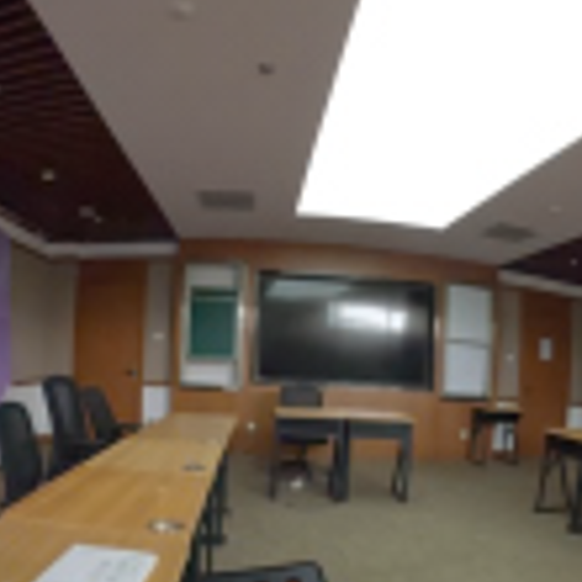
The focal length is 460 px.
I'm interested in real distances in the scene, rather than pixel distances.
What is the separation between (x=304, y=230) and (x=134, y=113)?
2.90 meters

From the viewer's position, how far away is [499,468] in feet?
16.70

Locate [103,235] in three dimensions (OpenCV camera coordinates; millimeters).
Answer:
(-2220, -766, 5277)

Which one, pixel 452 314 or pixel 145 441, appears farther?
pixel 452 314

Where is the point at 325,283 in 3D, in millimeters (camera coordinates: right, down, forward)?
(424, -113, 5749)

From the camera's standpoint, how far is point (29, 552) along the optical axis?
69.7cm

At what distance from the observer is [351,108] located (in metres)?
2.52

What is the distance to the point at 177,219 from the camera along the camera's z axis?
4835 millimetres

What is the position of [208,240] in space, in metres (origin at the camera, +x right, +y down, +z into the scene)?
(-0.997, -0.653, 5.704)

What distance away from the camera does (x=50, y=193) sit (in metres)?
3.79

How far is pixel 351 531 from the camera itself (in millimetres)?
2859

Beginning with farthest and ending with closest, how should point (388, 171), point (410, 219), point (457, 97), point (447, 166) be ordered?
point (410, 219) → point (388, 171) → point (447, 166) → point (457, 97)

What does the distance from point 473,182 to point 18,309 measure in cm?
461.6

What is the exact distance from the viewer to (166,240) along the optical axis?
568.9cm

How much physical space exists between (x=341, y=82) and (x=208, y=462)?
6.411ft

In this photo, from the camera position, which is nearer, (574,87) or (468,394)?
(574,87)

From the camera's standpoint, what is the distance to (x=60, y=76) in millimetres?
2096

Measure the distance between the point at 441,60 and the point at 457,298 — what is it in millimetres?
4437

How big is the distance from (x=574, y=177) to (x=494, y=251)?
8.077 ft

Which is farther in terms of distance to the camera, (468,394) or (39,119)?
(468,394)

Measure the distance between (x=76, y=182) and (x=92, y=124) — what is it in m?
1.10

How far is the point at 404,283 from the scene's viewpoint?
585.8 cm

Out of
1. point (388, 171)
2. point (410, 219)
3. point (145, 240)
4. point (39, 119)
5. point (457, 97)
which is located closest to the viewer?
point (457, 97)
